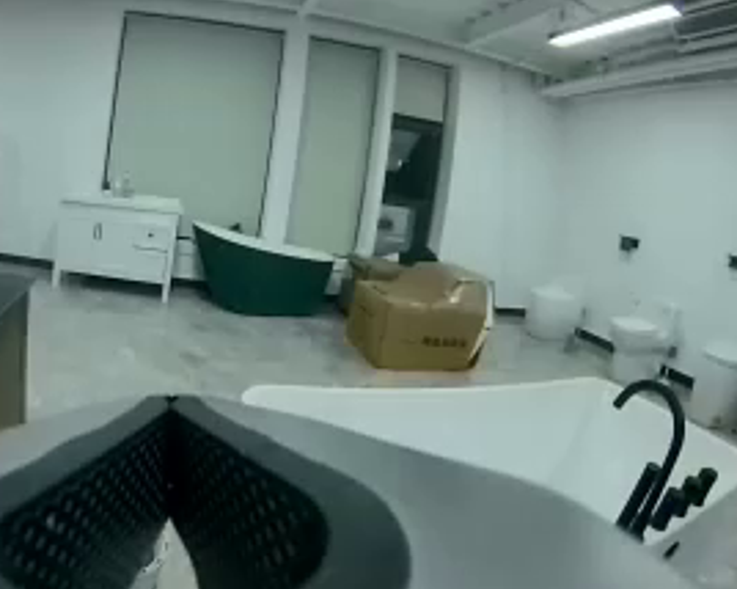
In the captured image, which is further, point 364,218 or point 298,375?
point 364,218

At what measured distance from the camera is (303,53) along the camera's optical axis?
3.506 metres

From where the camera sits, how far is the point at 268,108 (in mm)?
3583

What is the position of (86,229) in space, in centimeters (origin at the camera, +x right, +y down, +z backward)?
(-212.9, -44.3, -268.0)

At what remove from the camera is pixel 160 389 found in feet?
6.318

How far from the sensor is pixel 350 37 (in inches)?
143.99

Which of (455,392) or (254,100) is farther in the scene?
(254,100)

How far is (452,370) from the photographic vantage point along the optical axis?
321.3 centimetres

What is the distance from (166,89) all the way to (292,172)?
1.428 meters

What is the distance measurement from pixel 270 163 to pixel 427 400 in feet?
9.626

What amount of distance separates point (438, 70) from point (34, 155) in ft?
13.791

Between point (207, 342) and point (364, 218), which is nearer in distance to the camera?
point (207, 342)

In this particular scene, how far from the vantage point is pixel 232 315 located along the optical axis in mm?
3223

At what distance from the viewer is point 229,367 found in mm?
2388

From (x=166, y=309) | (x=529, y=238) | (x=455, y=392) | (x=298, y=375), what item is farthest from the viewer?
(x=529, y=238)

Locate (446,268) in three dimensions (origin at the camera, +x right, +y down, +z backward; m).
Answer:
(0.586, -0.186, -3.339)

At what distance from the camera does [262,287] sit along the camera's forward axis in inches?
128.64

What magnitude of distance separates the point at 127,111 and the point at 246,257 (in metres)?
1.777

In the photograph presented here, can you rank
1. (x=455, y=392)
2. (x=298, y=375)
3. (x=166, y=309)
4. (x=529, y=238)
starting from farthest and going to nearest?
(x=529, y=238)
(x=166, y=309)
(x=298, y=375)
(x=455, y=392)

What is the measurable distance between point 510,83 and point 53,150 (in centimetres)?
476.1

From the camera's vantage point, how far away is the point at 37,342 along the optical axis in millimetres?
1879

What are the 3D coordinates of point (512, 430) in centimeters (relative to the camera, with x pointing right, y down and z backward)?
(53.5, 48.9, -163.1)

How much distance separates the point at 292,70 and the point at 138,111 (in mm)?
1511
